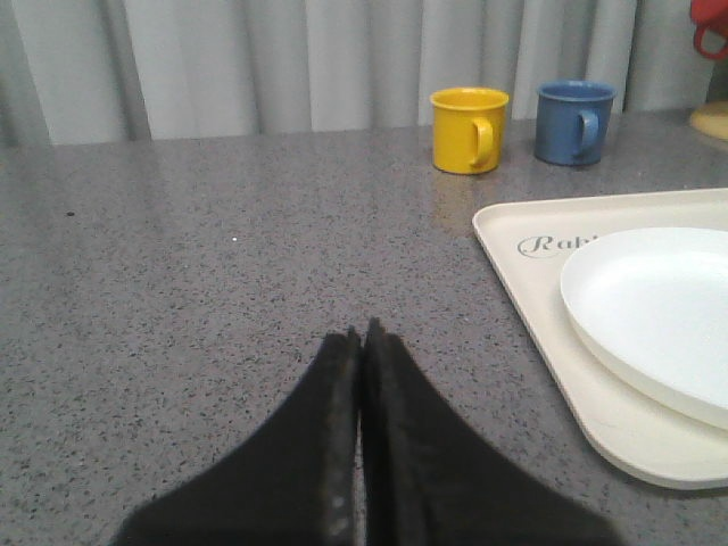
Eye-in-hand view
<question>Quick one: depth of the tray located at (518, 272) in inches? Roughly is fine. Answer in a sentence.</question>
<answer>It's roughly 15 inches from the lens.</answer>
<question>Give me the difference in range between the point at (414, 237) and the plate located at (654, 313), the first being farther. (in inches) Roughly is fine. Tell me briefly.</question>
<answer>About 4 inches.</answer>
<question>What's the range from the camera to the point at (216, 527) in inches? Roughly is fine. Tell me briefly.</question>
<answer>Roughly 2 inches.</answer>
<question>How far away does the point at (561, 74) sit from the point where this was shot in inches? Roughly is fine. Tell me briefly.</question>
<answer>Looks like 28 inches.</answer>
